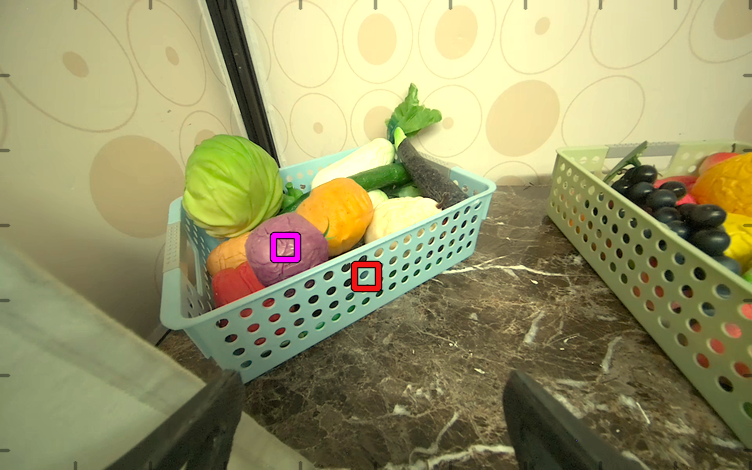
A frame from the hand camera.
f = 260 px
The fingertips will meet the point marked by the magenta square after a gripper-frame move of 0.057 m left, 0.002 m up and 0.093 m forward.
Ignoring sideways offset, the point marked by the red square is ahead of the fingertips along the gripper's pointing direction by 0.122 m.
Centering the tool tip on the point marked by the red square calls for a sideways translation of 0.003 m left.
